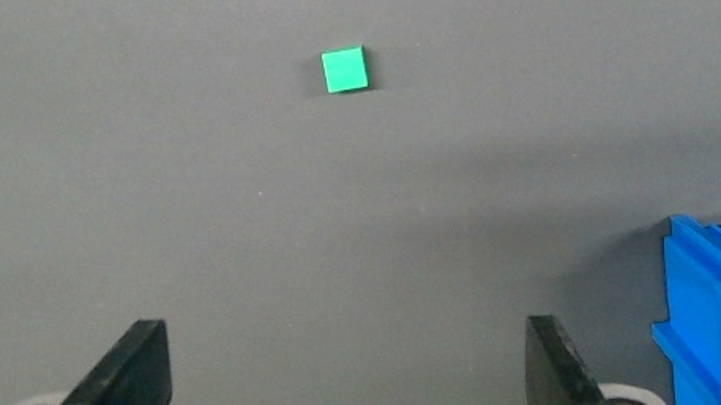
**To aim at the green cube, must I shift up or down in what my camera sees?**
Up.

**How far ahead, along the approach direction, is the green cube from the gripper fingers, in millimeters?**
About 387 millimeters.

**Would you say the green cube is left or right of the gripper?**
Left.

